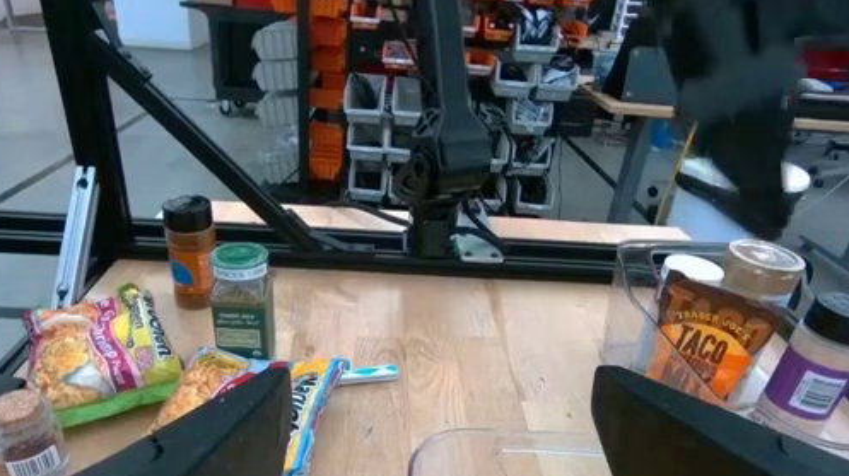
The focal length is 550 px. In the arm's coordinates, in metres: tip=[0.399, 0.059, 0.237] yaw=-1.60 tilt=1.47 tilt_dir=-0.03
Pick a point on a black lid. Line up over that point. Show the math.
Black lid: pixel (846, 318)
Going straight down, the gripper lands: below the image
Error right in the image ≈ 0.319 m
Error up in the image ≈ 0.251 m
Image right, in the arm's axes = (cos(yaw), sin(yaw)) = (cos(-1.60), sin(-1.60)) = (-0.029, -1.000)
Image up, in the arm's axes = (-sin(yaw), cos(yaw)) = (1.000, -0.029)
Move = error right × image right + error up × image up = 0.319 × (-0.029, -1.000) + 0.251 × (1.000, -0.029) = (0.242, -0.326) m
New position = tip + move = (0.399, 0.059) + (0.242, -0.326) = (0.641, -0.267) m
Distance to move = √(0.242² + (-0.326)²) = 0.406 m
Lined up before the move (within 0.02 m)? 0.406 ≥ 0.02, so no
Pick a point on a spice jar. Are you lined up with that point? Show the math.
Spice jar: pixel (21, 429)
Going straight down, the gripper lands: below the image
Error right in the image ≈ -0.233 m
Error up in the image ≈ 0.175 m
Image right, in the arm's axes = (cos(yaw), sin(yaw)) = (cos(-1.60), sin(-1.60)) = (-0.029, -1.000)
Image up, in the arm's axes = (-sin(yaw), cos(yaw)) = (1.000, -0.029)
Move = error right × image right + error up × image up = -0.233 × (-0.029, -1.000) + 0.175 × (1.000, -0.029) = (0.182, 0.228) m
New position = tip + move = (0.399, 0.059) + (0.182, 0.228) = (0.581, 0.287) m
Distance to move = √(0.182² + 0.228²) = 0.292 m
Lined up (within 0.02 m)? 0.292 ≥ 0.02, so no
